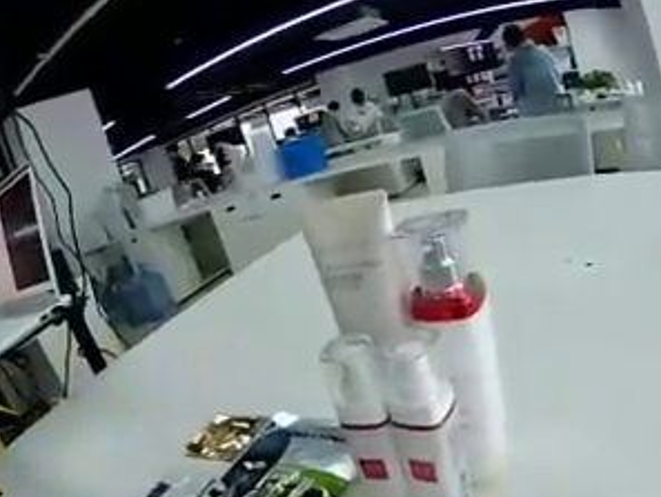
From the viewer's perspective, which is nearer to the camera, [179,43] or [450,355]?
[450,355]

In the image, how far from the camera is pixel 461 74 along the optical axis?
4700mm

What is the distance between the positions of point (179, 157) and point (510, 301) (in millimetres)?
5221

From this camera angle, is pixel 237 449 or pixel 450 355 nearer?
pixel 450 355

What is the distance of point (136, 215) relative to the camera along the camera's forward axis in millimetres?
3801

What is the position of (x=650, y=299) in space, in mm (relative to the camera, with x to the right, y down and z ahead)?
(325, 34, 394)

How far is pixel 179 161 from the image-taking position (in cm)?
511.1

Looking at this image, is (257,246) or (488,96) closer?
(257,246)

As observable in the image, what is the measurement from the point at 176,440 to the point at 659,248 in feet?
2.033

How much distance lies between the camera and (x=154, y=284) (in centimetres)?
359.9

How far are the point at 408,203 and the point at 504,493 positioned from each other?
967 mm

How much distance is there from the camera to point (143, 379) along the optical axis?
596mm

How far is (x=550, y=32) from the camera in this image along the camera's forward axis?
4.784 meters

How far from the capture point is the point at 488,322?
0.238 metres

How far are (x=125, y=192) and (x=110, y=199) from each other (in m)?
0.222

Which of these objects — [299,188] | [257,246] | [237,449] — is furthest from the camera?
[257,246]

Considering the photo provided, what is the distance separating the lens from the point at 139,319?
353.6 cm

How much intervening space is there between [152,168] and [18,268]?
4960mm

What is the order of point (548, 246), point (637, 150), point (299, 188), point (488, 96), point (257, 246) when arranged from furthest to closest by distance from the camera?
1. point (488, 96)
2. point (257, 246)
3. point (299, 188)
4. point (637, 150)
5. point (548, 246)

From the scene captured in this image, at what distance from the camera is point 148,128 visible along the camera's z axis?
518.0 cm

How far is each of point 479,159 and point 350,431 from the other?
1124 mm

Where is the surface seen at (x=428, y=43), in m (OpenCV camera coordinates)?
(1.161, -2.523, 5.213)

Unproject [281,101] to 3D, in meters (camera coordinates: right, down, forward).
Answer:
(-0.581, -1.833, 5.575)
